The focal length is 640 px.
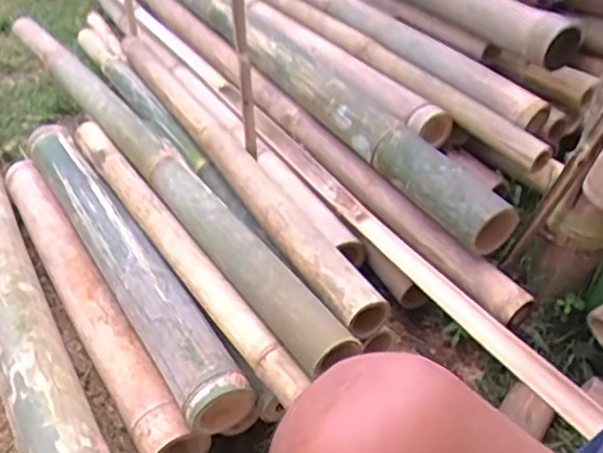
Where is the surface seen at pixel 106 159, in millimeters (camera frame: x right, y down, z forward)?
(-296, -102, 971)

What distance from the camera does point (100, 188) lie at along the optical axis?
3.074 feet

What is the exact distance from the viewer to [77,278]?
879 mm

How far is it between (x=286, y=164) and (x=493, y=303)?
43.9 centimetres

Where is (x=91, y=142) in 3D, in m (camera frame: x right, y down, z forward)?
(-0.335, -0.134, 1.019)

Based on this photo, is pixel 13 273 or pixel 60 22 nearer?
pixel 13 273

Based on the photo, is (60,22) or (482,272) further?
(60,22)

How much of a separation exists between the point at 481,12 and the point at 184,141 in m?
0.581

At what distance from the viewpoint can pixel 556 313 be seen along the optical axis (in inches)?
37.21

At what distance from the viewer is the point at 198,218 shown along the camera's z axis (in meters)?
0.812

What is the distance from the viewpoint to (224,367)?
695 mm

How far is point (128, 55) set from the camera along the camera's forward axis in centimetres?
148.8

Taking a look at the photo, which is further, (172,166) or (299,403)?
(172,166)

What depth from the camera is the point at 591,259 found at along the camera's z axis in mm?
934

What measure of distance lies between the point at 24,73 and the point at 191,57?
0.405 m

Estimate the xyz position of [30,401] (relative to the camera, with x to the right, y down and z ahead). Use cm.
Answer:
(-29.7, 19.2, 70.3)

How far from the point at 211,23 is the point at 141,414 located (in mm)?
938

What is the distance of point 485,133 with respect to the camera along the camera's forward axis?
105.3 cm

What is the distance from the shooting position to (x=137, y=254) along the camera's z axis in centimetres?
82.2

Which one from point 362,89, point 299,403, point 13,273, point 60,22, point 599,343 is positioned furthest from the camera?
point 60,22

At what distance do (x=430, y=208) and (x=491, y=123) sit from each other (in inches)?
8.67

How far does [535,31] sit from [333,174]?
455 mm

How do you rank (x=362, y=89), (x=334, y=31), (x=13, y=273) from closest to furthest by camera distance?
(x=13, y=273), (x=362, y=89), (x=334, y=31)
